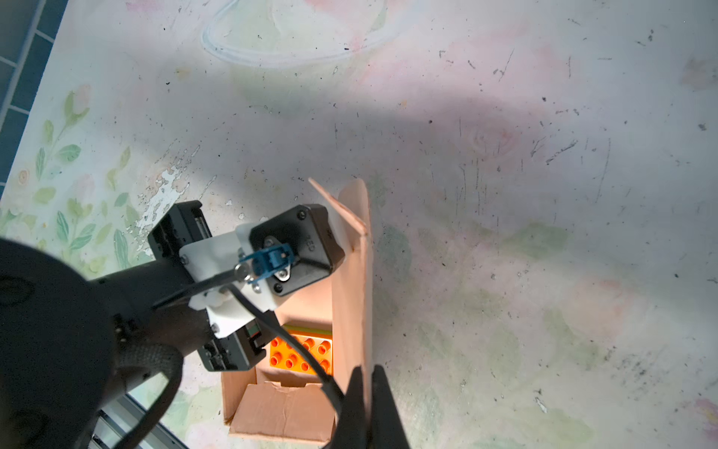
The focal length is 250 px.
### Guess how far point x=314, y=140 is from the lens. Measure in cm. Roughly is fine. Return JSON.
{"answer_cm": 27}

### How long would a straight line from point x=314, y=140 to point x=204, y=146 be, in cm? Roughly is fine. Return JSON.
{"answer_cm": 15}

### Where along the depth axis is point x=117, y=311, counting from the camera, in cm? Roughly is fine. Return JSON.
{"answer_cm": 11}

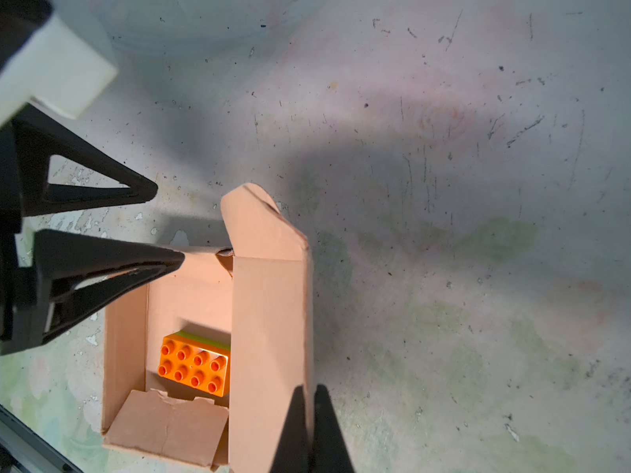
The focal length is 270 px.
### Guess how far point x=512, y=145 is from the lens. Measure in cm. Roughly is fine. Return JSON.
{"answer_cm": 20}

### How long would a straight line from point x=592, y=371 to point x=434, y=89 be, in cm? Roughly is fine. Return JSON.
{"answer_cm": 21}

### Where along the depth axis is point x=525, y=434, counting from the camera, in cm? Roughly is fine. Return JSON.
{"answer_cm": 18}

